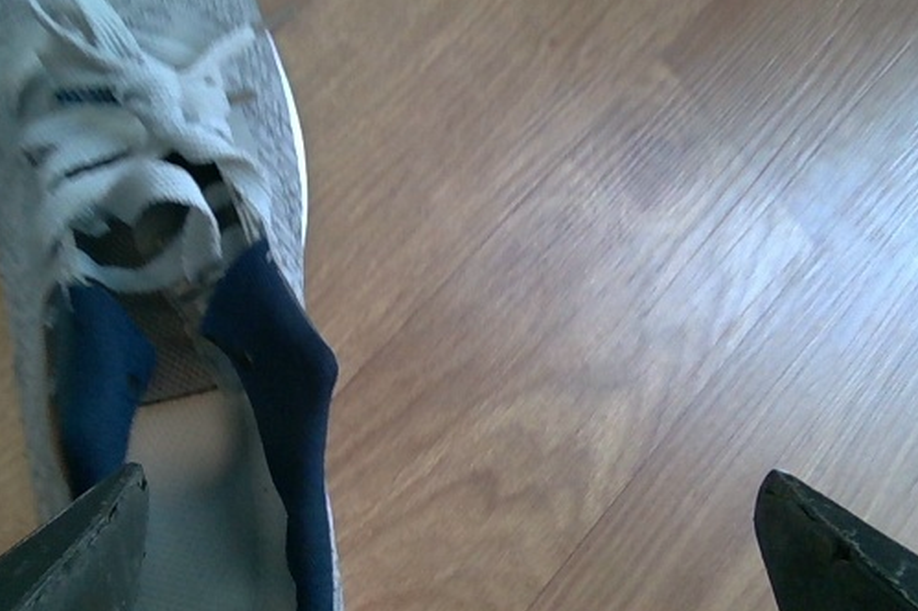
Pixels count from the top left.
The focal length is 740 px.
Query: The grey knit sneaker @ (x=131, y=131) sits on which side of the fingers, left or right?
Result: Left.
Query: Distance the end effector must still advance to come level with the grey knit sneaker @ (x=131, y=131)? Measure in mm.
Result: 81 mm.
